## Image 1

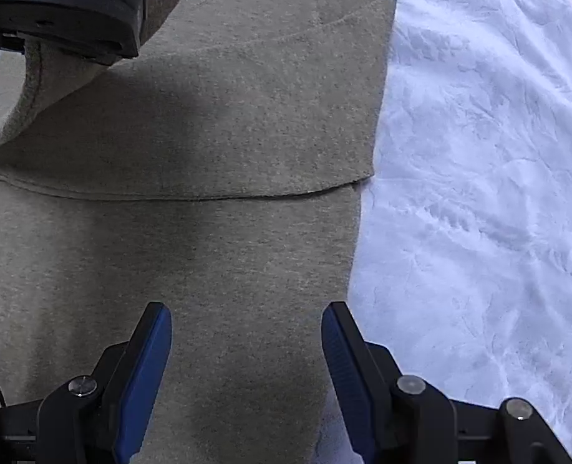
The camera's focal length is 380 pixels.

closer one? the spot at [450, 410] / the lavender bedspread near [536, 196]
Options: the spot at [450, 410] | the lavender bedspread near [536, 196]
the spot at [450, 410]

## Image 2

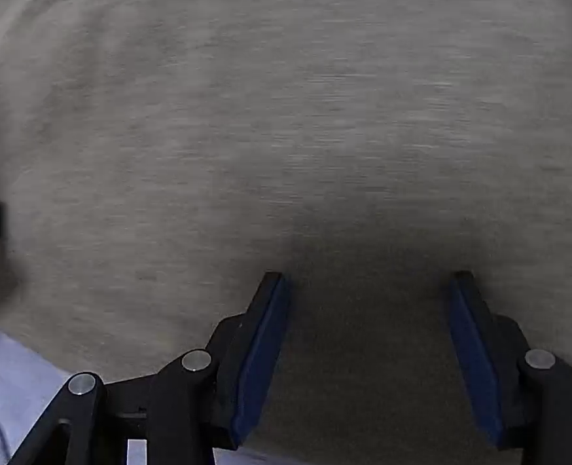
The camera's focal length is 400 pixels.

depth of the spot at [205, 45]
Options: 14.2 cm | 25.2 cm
14.2 cm

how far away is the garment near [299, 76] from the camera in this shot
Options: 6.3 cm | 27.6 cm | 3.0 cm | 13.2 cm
13.2 cm

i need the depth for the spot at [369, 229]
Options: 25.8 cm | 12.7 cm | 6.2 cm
12.7 cm

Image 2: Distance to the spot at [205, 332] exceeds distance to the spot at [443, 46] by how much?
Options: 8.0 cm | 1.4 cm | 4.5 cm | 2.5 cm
2.5 cm

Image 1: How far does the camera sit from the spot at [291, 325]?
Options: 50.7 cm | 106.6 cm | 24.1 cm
24.1 cm

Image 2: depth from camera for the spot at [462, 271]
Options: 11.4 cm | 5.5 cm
11.4 cm

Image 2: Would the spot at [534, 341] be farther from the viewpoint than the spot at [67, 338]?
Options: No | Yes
No

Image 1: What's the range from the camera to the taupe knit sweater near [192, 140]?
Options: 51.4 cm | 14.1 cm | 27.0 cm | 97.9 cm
27.0 cm

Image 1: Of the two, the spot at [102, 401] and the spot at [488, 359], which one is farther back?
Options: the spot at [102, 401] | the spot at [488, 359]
the spot at [488, 359]

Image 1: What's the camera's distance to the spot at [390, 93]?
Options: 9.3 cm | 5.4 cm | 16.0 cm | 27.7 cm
27.7 cm

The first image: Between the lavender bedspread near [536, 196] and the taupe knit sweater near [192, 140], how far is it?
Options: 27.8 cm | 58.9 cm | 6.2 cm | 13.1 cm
27.8 cm

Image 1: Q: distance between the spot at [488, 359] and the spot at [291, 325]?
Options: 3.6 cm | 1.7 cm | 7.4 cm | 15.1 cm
15.1 cm

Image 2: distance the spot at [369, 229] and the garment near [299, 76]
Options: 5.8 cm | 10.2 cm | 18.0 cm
5.8 cm

